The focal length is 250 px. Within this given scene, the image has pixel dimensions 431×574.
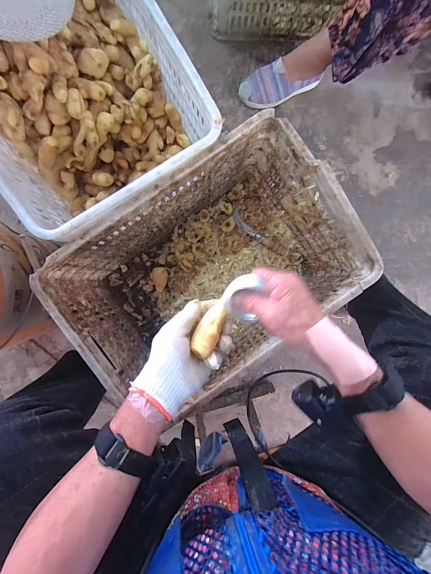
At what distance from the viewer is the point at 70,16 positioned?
1.433 ft

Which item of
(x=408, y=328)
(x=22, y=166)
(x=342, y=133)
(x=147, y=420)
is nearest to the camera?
(x=147, y=420)

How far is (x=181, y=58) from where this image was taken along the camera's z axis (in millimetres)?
399

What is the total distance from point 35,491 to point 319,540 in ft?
0.900

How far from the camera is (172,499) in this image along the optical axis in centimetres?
32.7

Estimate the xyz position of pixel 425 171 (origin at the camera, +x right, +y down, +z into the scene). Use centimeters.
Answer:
(61.8, -34.1, 73.1)

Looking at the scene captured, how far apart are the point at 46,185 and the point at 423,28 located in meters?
0.795

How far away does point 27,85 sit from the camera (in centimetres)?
43.2

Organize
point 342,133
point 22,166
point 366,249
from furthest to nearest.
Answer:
point 342,133 → point 22,166 → point 366,249

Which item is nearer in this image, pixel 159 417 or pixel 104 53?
pixel 159 417

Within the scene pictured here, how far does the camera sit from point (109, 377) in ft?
1.391

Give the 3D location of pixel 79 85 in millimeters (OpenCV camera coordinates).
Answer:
(-258, -381, 470)

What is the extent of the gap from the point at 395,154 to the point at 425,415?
77.5 centimetres

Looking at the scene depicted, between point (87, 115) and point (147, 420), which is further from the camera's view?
point (87, 115)

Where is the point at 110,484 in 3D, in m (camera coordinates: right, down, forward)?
(-0.103, 0.195, 0.245)

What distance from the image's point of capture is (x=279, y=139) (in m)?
0.449

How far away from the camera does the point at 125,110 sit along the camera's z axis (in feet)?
1.657

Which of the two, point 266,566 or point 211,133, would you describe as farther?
point 211,133

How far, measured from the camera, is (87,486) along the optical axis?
0.243m

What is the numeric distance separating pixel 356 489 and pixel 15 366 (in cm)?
81.6

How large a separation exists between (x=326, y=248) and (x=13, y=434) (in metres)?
0.589

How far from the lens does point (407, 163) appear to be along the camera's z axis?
28.56 inches

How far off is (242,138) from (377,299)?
1.331 feet
